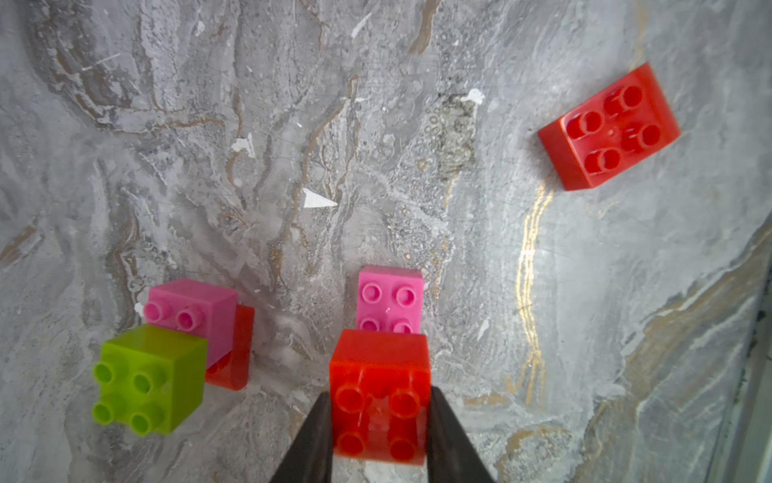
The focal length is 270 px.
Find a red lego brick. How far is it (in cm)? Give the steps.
Position in the image: (607, 135)
Edges: (591, 98), (630, 166)
Size in pixels = sqrt((630 - 591)^2 + (166 - 98)^2) = 78 px
Real size: about 3.1 cm
Depth = focal length * real size / size in pixels = 270 * 3.1 / 78 = 10.7 cm
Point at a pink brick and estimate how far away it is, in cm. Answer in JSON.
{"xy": [191, 307], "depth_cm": 11.9}
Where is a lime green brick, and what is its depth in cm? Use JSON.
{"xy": [151, 366], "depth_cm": 10.3}
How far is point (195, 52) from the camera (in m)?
0.14
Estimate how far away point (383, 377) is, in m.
0.08
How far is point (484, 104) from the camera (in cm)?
13.1
